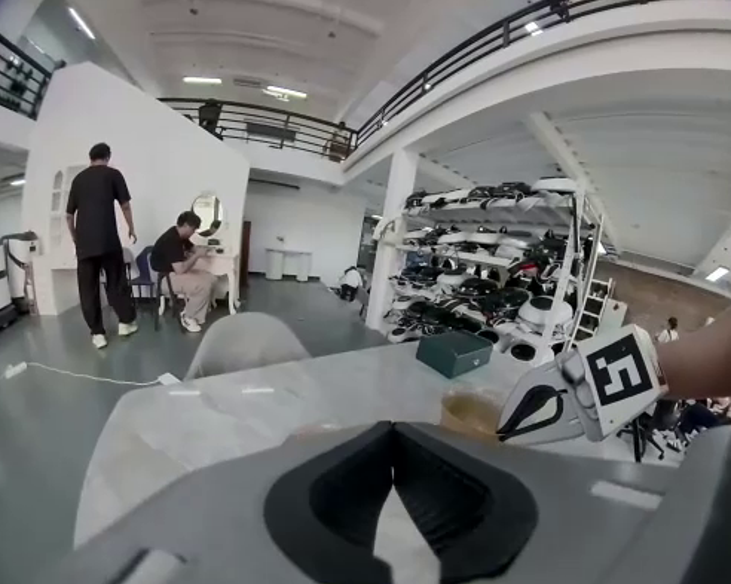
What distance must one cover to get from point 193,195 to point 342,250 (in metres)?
4.150

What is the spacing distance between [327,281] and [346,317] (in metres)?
3.033

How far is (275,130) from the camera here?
14.283 ft

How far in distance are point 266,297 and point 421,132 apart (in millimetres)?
3525

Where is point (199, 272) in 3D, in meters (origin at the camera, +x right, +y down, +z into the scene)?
(-1.866, -0.242, 2.272)

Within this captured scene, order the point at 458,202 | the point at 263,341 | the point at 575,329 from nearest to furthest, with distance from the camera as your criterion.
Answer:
the point at 263,341
the point at 575,329
the point at 458,202

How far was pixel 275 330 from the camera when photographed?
2.356 ft

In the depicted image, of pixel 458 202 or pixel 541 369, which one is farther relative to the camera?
pixel 458 202

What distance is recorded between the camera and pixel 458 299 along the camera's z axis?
1798mm

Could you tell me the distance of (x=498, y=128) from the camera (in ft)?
6.434

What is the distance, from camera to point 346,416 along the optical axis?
0.395 metres

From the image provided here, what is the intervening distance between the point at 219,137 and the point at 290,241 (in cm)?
298.9

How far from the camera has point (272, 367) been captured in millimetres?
529

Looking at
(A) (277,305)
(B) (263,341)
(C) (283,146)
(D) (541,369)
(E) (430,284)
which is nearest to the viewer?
(D) (541,369)

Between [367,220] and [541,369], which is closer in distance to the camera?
[541,369]

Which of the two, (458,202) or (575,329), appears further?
(458,202)

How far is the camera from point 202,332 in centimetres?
222.3

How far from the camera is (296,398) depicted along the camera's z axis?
0.427 metres

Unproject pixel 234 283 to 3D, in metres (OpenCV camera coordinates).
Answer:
(-1.736, -0.137, 2.795)

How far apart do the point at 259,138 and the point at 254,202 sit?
1.512m

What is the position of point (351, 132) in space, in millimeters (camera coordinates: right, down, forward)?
(-402, -3766, 4789)

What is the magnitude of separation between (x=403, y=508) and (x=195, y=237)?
359.9 centimetres

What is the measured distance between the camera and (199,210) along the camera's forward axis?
9.167ft
